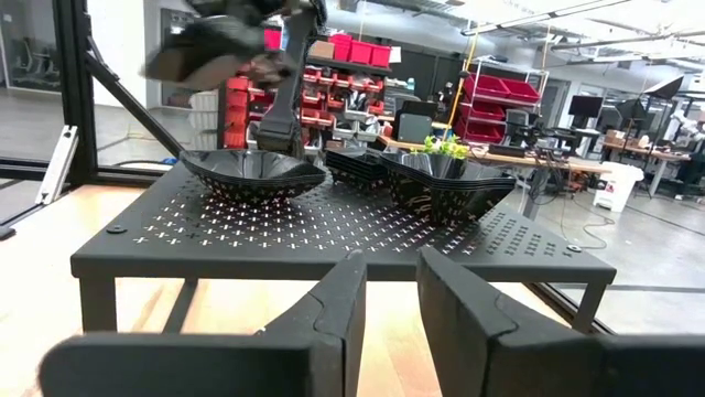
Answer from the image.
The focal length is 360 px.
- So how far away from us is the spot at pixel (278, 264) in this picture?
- 7.5 in.
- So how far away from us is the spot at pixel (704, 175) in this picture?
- 165.3 in.
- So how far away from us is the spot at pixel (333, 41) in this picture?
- 85.0 in.
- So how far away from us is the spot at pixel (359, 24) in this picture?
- 165.9 in.
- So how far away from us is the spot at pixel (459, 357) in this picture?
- 2.8 in.
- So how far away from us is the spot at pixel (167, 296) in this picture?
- 15.2 in.
